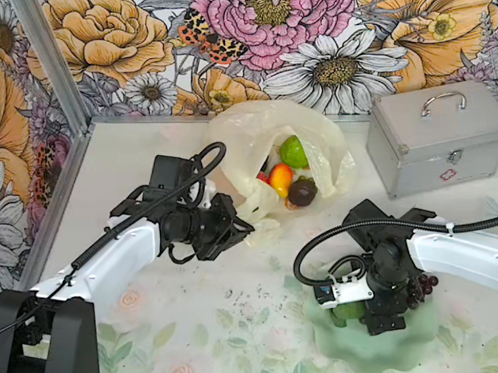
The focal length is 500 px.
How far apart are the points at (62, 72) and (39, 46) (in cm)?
8.4
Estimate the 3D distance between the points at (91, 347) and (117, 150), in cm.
78.4
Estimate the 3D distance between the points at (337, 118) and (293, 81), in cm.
16.6
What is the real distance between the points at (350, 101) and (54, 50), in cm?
69.7
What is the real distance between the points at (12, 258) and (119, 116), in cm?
44.8
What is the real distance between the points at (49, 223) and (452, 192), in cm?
89.7
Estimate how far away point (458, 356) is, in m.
0.871
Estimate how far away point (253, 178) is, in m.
0.908
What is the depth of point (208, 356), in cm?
87.2
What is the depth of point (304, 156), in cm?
100.3
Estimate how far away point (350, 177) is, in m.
1.032
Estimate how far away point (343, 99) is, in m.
1.256
